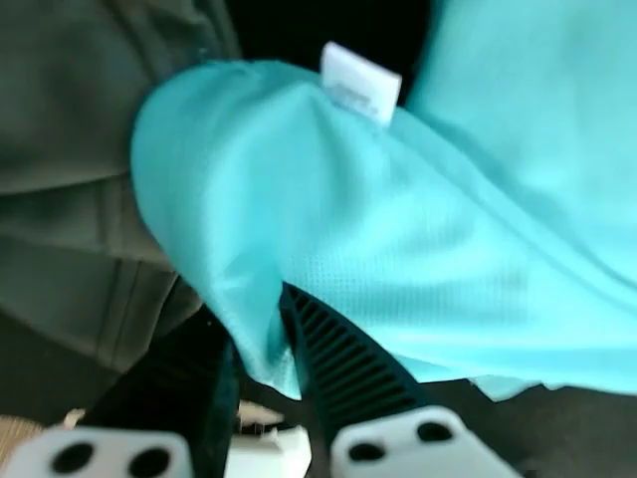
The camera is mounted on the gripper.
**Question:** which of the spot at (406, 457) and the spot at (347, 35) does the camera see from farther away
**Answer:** The spot at (347, 35)

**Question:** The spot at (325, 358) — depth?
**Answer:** 9.8 cm

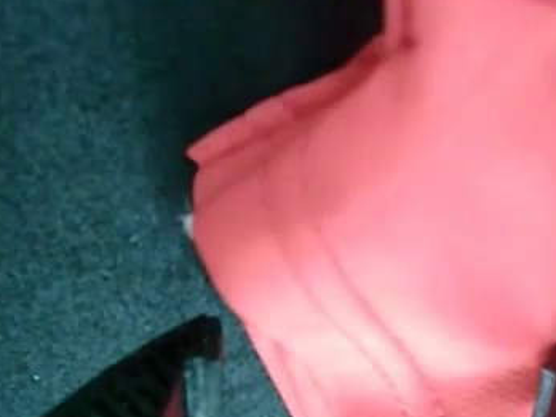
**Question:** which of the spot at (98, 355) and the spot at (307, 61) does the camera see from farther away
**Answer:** The spot at (98, 355)

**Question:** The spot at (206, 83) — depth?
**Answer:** 11.0 cm

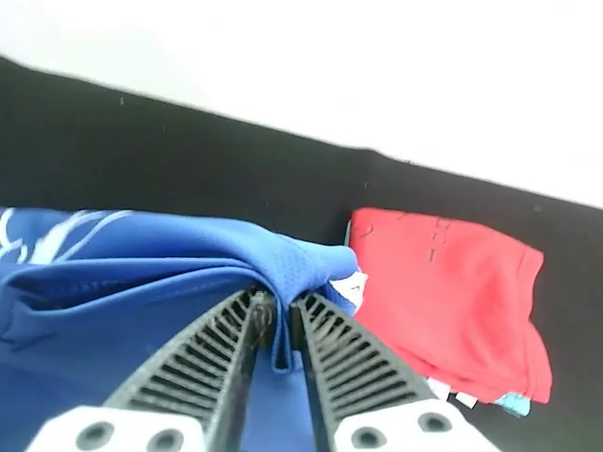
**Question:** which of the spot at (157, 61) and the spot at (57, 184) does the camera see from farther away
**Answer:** The spot at (157, 61)

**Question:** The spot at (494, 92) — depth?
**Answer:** 43.6 cm

